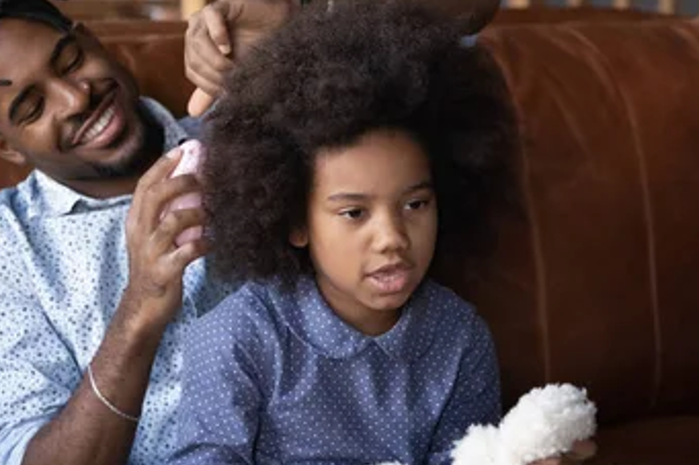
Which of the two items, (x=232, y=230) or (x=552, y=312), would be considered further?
(x=552, y=312)

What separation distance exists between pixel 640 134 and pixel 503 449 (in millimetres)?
974

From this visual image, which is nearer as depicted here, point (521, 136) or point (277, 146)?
point (277, 146)

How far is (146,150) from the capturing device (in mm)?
1725

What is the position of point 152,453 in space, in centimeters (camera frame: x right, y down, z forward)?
(-21, 24, 165)

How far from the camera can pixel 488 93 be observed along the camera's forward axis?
1.66 m

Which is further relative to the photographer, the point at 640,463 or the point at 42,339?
the point at 640,463

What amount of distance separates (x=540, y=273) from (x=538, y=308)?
0.16ft

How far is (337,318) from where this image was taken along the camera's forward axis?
1.55 m

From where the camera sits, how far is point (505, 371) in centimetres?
212

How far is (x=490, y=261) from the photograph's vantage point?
2106 mm

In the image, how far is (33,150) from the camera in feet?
5.53

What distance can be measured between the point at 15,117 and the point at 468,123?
0.49 meters

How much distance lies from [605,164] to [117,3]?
1.99 m

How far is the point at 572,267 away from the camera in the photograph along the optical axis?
2.18m

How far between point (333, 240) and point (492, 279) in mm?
658

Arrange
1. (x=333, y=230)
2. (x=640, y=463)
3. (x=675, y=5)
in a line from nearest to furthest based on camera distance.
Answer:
(x=333, y=230) < (x=640, y=463) < (x=675, y=5)

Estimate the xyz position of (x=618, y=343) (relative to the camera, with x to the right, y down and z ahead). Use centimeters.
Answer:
(38, 16, 222)

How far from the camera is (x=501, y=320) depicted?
83.3 inches

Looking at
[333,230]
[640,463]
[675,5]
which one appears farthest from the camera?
[675,5]

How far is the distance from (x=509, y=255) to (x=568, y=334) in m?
0.15

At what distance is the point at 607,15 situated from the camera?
268 centimetres

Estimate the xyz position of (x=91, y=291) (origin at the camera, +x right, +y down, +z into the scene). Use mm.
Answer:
(-281, 65, 1664)
